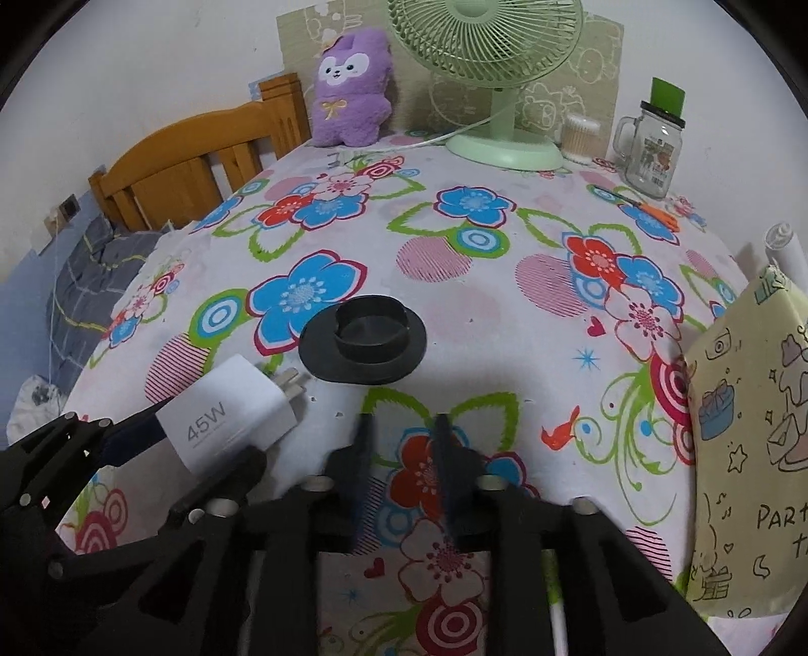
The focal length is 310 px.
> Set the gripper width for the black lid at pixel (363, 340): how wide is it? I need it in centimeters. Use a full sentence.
The black lid at pixel (363, 340) is roughly 5 centimeters across.
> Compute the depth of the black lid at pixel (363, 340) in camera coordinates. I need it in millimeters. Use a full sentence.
The black lid at pixel (363, 340) has a depth from the camera of 168 millimeters.
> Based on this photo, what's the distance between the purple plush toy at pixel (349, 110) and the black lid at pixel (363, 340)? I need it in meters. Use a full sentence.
The purple plush toy at pixel (349, 110) and the black lid at pixel (363, 340) are 0.40 meters apart.
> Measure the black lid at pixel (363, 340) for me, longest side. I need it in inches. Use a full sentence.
At its longest, the black lid at pixel (363, 340) measures roughly 3 inches.
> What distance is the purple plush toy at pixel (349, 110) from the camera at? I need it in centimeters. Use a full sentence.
In this image, the depth of the purple plush toy at pixel (349, 110) is roughly 36 centimeters.
